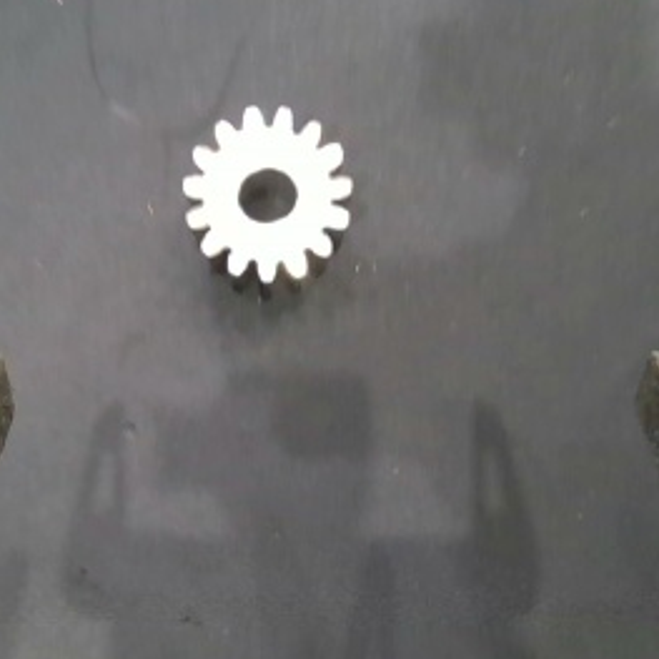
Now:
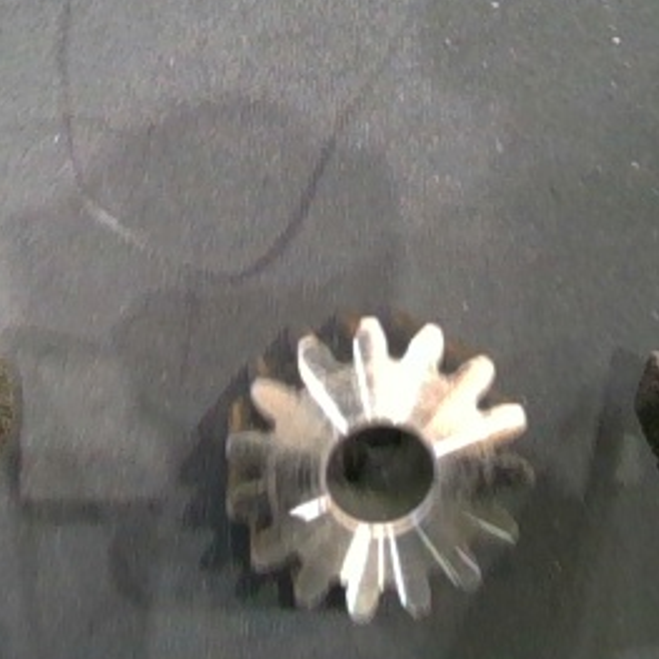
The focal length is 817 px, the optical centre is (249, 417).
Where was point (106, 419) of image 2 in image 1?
[125, 224]
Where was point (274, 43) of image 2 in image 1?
[202, 6]
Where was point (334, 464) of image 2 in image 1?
[246, 200]
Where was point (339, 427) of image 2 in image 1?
[243, 172]
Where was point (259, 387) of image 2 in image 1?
[198, 155]
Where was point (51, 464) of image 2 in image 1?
[95, 254]
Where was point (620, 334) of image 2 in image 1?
[419, 141]
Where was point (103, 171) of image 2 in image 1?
[115, 84]
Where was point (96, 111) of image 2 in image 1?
[109, 53]
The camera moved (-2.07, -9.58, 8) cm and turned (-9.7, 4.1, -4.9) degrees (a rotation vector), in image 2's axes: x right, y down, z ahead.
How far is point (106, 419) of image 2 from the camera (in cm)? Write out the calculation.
Same point in image 1: (125, 224)
Lens distortion: small
Without the rotation = (125, 224) rotated by (9.7, -4.1, 4.9) degrees = (80, 53)
Disparity in y = 53 - 419 = -366 px
Pixels from centre = 53 - 417 = -364 px
Depth = (focal length * move down - pixels from centre * move ahead) / disparity = (817 * (-9.58) - (-364) * 8) / (-366) = (-7826.86 - (-2912)) / (-366) = -4914.86 / (-366) = 13.4 cm
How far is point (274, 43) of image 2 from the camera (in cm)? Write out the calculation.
Same point in image 1: (202, 6)
Lens distortion: small
Without the rotation = (202, 6) rotated by (9.7, -4.1, 4.9) degrees = (180, -194)
Disparity in y = -194 - 43 = -237 px
Pixels from centre = -194 - 417 = -611 px
Depth = (focal length * move down - pixels from centre * move ahead) / disparity = (817 * (-9.58) - (-611) * 8) / (-237) = (-7826.86 - (-4888)) / (-237) = -2938.86 / (-237) = 12.4 cm
